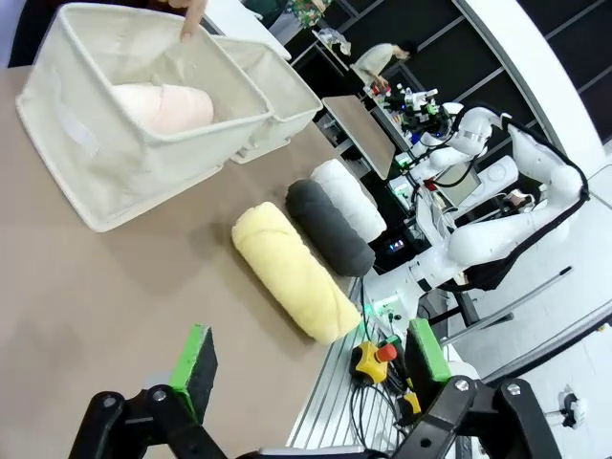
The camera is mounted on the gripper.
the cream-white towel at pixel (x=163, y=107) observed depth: 15.9 inches
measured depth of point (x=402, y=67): 155.0 inches
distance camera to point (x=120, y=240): 13.2 inches
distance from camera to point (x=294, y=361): 17.2 inches
